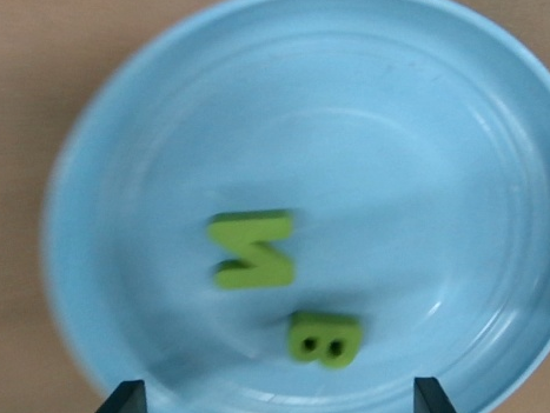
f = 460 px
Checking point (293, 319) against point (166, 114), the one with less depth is point (166, 114).
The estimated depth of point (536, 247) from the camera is 173 mm.
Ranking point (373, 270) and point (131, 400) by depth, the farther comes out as point (373, 270).
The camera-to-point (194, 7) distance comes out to 154 mm.
